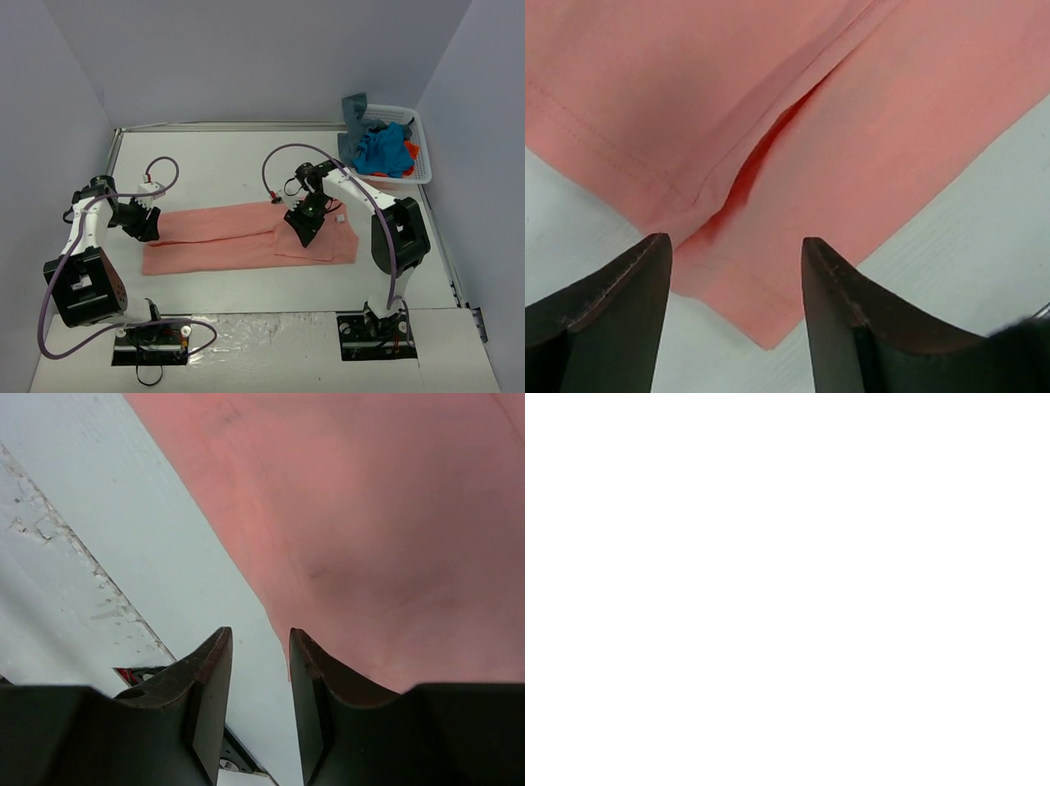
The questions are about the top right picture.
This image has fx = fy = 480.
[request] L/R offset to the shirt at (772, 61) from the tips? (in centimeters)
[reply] right by 1.4
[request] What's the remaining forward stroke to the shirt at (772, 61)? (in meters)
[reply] 0.099
